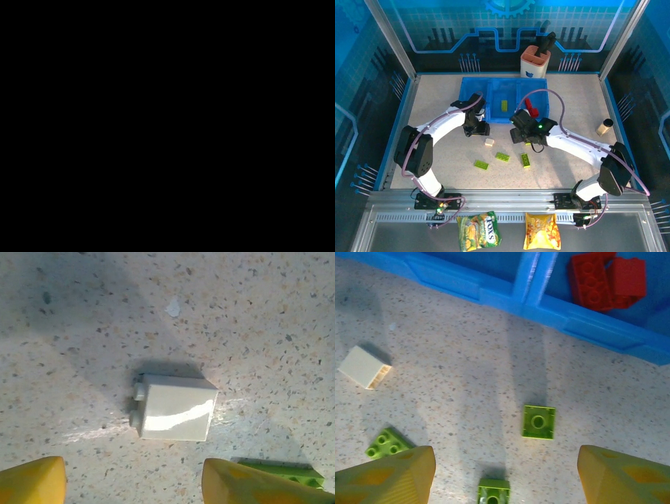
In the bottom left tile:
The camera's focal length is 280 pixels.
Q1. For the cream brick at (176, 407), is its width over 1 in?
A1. yes

